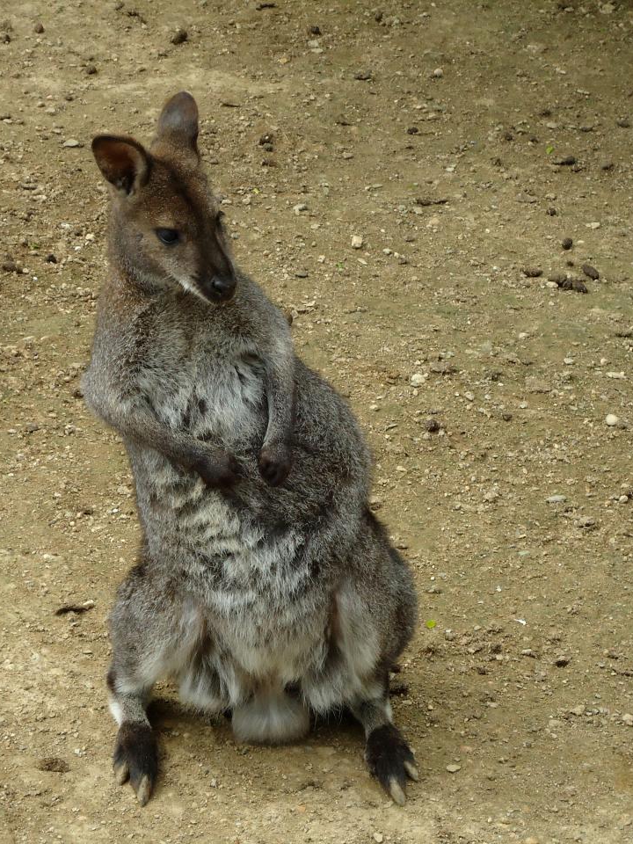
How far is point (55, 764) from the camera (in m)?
4.703
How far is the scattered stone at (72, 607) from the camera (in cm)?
561.7
